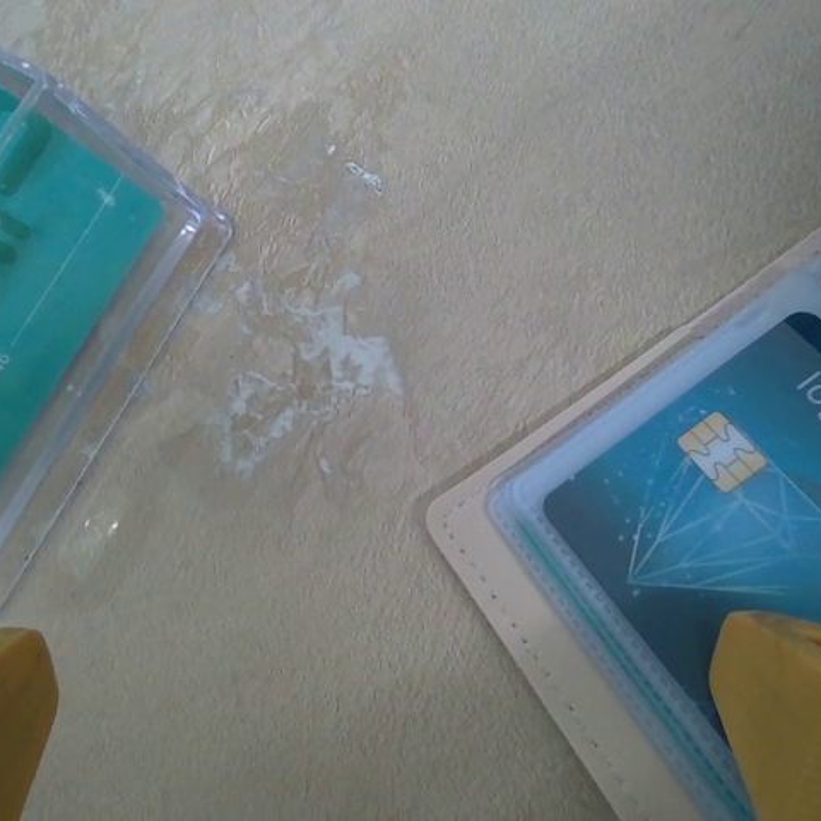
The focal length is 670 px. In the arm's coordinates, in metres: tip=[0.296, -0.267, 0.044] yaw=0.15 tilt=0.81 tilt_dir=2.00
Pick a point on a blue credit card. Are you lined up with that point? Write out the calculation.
Blue credit card: at (767, 491)
Spot straight below the gripper: (419, 645)
Gap right in the picture ≈ 0.058 m
Gap up in the picture ≈ 0.023 m
Picture right, in the arm's axes = (cos(yaw), sin(yaw)) = (cos(0.15), sin(0.15)) = (0.989, 0.149)
Picture up, in the arm's axes = (-sin(yaw), cos(yaw)) = (-0.149, 0.989)
Move = gap right * picture right + gap up * picture up = 0.058 * (0.989, 0.149) + 0.023 * (-0.149, 0.989) = (0.054, 0.031) m
Target = tip + move = (0.296, -0.267) + (0.054, 0.031) = (0.350, -0.236) m
Distance to move = sqrt(0.054^2 + 0.031^2) = 0.062 m
Lined up (within 0.02 m)? 0.062 >= 0.02, so no
